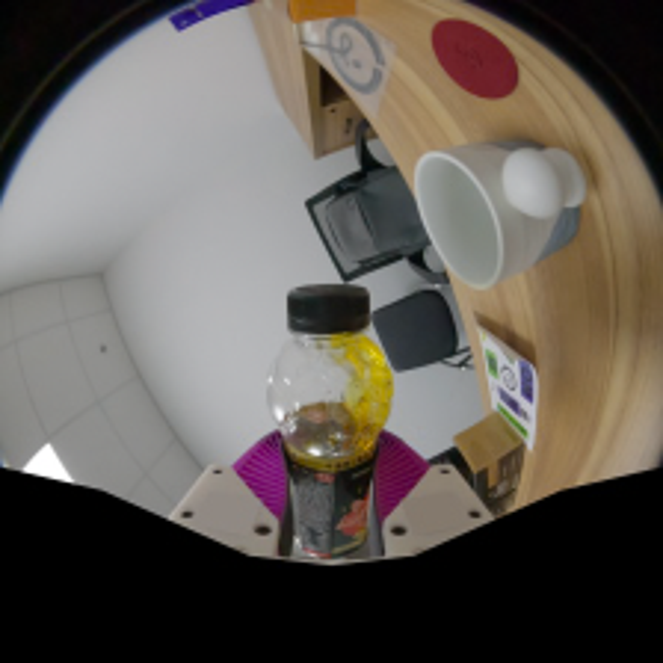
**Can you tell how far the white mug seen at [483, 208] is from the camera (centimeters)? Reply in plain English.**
The white mug seen at [483, 208] is at a depth of 15.2 centimeters.

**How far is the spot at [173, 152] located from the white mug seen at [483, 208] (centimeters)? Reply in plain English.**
In the real scene, the spot at [173, 152] and the white mug seen at [483, 208] are separated by 145.9 centimeters, point to point.

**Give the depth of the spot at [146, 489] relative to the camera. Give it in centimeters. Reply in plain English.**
In this image, the depth of the spot at [146, 489] is roughly 113.2 centimeters.

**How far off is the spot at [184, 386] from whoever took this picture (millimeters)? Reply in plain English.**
The camera sees the spot at [184, 386] at a depth of 1663 millimeters.

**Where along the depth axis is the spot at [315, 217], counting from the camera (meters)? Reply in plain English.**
In this image, the depth of the spot at [315, 217] is roughly 1.087 meters.

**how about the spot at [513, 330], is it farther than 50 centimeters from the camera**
no

